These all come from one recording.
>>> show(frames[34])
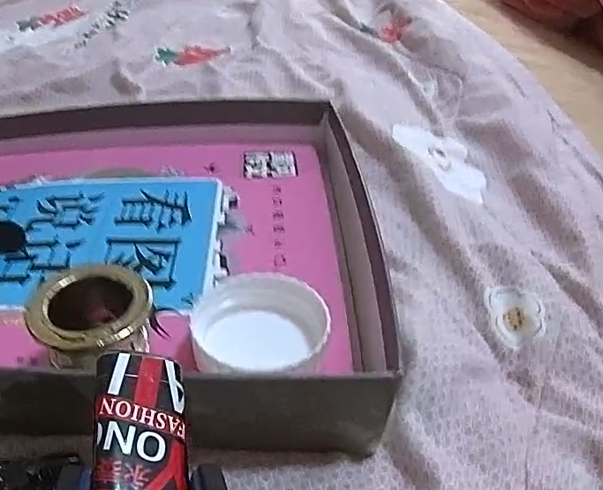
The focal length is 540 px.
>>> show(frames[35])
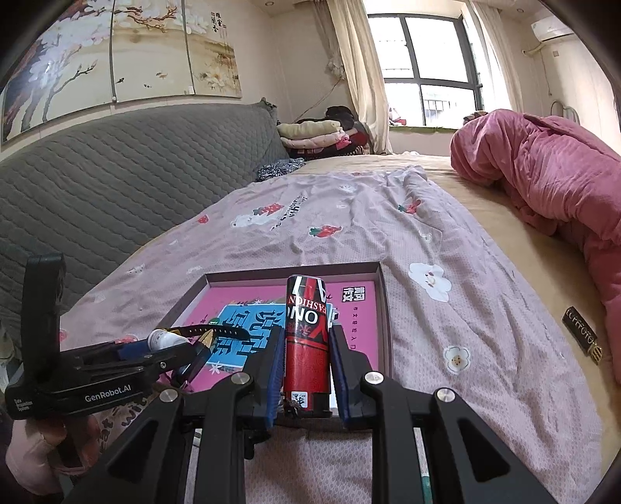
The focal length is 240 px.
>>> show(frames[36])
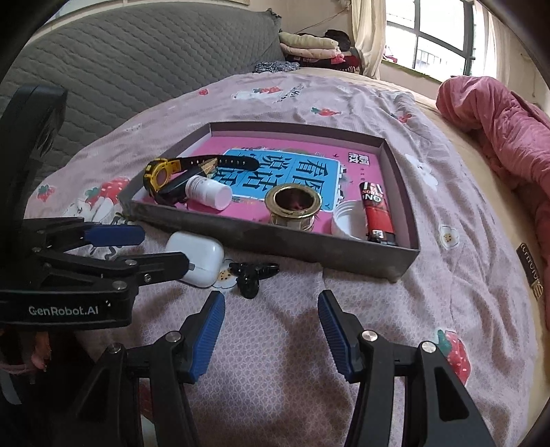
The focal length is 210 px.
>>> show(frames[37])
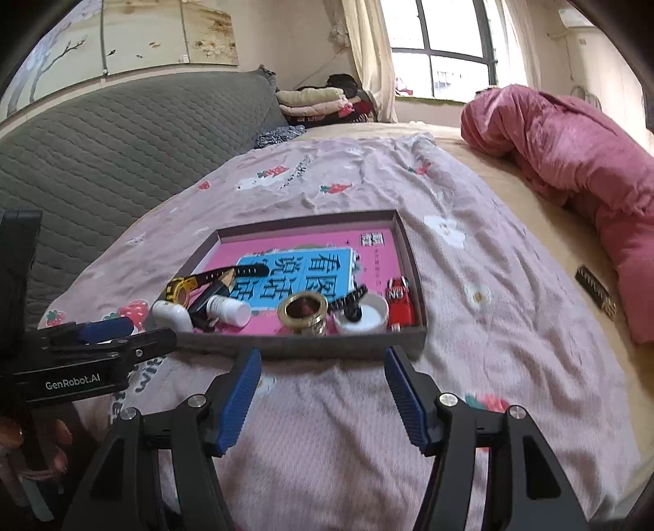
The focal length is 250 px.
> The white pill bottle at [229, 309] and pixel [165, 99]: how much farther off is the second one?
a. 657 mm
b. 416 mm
b
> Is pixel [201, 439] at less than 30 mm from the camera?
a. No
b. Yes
a
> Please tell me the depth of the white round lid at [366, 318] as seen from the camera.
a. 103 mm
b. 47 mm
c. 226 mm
c
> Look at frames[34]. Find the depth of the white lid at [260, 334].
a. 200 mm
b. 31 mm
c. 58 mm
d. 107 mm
a
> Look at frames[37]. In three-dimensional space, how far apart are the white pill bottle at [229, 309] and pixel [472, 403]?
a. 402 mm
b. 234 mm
b
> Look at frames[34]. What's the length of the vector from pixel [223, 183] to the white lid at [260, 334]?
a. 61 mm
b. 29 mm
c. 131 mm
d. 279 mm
c
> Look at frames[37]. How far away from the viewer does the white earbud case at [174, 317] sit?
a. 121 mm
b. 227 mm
b
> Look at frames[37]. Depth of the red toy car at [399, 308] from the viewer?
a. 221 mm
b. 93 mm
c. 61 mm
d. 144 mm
a
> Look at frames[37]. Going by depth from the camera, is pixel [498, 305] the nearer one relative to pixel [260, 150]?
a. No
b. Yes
b
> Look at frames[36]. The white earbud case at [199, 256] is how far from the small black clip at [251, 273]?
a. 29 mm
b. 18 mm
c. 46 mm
c
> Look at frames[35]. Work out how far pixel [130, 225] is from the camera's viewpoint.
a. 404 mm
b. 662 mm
b
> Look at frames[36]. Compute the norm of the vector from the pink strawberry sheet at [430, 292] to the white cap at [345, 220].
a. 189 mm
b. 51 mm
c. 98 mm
c
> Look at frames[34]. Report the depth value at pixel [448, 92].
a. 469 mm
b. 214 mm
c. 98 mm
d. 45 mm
a
